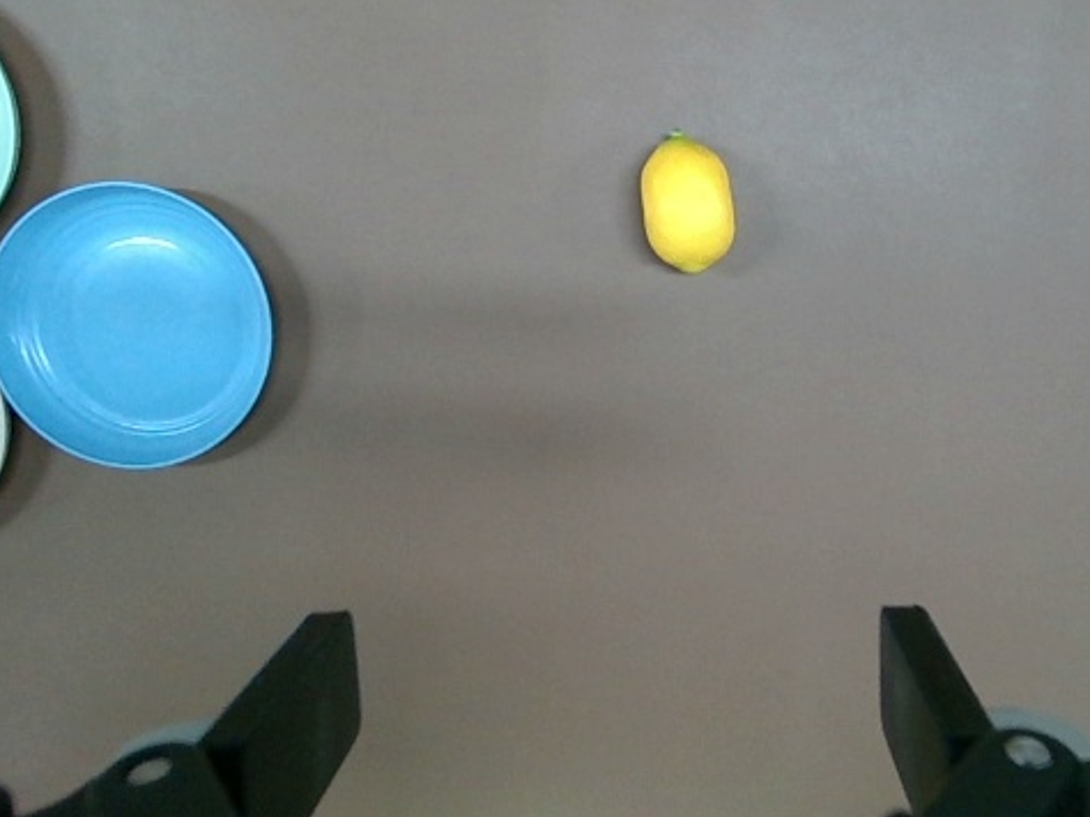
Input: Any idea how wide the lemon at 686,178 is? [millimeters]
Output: 58 mm
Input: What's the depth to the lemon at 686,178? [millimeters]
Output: 566 mm
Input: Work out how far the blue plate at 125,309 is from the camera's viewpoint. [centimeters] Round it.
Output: 62 cm
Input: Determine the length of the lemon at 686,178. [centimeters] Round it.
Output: 9 cm
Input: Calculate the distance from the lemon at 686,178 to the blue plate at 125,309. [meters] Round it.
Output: 0.40 m
